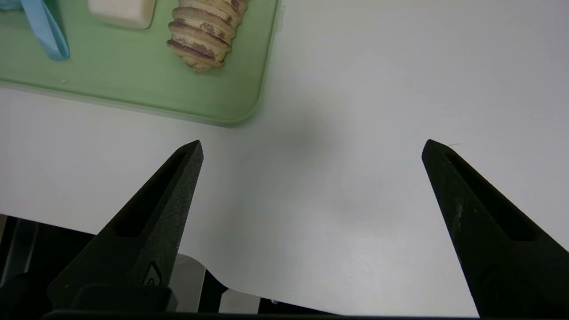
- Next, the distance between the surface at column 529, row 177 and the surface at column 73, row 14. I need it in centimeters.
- approx. 52.0 cm
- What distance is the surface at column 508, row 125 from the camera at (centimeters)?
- approx. 28.9 cm
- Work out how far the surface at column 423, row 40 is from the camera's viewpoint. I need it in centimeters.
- approx. 30.0 cm
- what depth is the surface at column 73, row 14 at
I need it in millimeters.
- approx. 325 mm
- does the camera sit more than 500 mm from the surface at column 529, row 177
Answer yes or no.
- no
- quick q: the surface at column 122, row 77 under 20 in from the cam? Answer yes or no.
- yes
